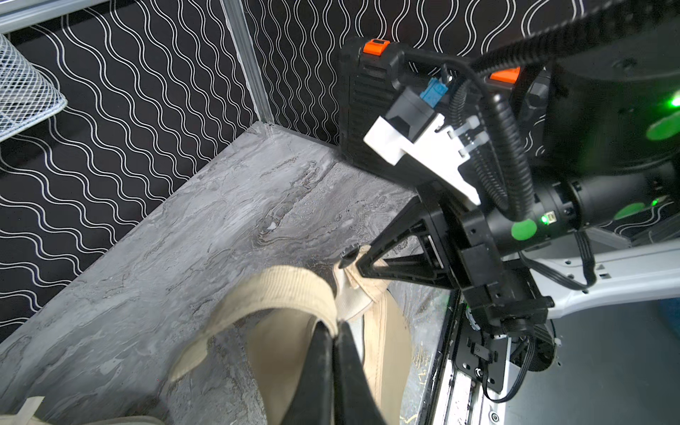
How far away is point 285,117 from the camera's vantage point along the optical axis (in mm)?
835

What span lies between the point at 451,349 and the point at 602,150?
14.48 inches

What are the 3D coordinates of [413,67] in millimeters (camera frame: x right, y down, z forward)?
(153, -243, 461)

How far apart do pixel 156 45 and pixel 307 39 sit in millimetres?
337

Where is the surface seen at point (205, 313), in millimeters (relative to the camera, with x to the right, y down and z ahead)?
(-244, 200, 451)

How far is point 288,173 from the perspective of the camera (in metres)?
0.661

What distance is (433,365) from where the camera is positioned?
387mm

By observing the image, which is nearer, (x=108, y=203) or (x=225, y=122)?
(x=108, y=203)

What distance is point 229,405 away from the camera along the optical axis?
1.213ft

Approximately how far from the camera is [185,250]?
533 mm

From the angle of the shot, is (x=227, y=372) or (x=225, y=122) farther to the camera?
(x=225, y=122)

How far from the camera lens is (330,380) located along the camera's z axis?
71 millimetres

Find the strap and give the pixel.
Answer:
(272,291)

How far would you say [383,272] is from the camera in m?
0.222

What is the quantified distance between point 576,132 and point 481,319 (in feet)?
1.122

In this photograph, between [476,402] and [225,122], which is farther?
[225,122]

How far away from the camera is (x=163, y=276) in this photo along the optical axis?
0.499 metres

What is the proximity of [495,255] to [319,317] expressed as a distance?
13.7cm
